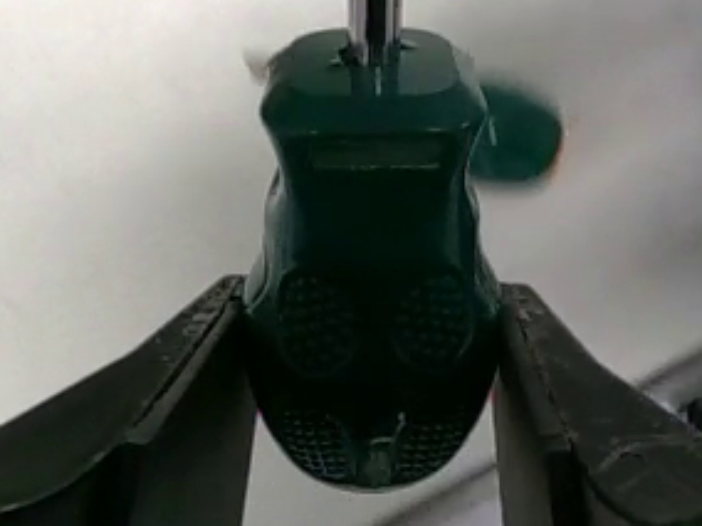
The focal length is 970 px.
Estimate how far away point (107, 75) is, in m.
0.289
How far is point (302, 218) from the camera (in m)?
0.117
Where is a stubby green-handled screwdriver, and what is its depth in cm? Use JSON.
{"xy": [372, 297], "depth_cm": 12.0}
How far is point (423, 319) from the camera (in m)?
0.121
